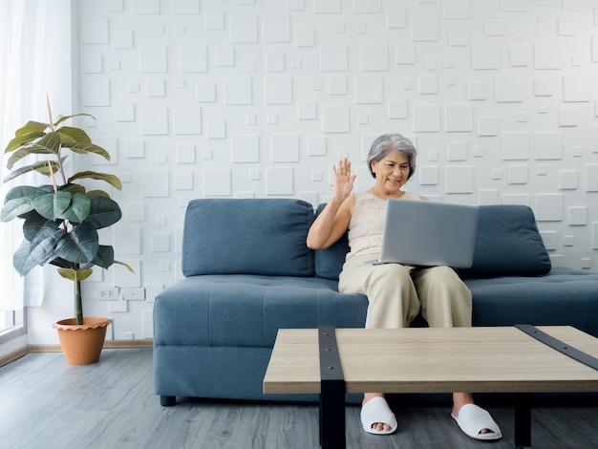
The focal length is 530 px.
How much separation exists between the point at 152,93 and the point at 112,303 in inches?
49.7

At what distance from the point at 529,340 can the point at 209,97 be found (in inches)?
89.6

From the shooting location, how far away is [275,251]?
2.70 meters

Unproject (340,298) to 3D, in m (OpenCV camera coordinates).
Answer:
(0.17, 0.30, 2.13)

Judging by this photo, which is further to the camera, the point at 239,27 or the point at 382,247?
the point at 239,27

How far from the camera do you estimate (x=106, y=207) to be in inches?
111

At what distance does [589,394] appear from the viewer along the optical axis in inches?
84.1

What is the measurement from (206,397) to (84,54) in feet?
7.00

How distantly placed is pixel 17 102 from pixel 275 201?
1.44m

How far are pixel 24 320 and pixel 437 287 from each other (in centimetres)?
240

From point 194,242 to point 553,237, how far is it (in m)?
2.06

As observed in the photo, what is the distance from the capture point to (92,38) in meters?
3.09

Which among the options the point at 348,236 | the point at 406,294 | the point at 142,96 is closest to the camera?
the point at 406,294

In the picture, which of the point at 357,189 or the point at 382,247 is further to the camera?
the point at 357,189

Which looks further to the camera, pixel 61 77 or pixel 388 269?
pixel 61 77

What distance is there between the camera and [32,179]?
291 centimetres

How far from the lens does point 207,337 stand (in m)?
2.13

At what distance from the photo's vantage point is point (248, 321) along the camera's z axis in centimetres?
212

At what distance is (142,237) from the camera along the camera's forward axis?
10.2 feet

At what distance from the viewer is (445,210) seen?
195 cm

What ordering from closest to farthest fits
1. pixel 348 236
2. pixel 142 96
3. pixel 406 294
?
pixel 406 294 < pixel 348 236 < pixel 142 96

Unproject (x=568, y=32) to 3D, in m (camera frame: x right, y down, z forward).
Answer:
(1.57, -1.11, 3.06)

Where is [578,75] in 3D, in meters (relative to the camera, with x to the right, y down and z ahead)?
(1.63, -0.86, 3.06)
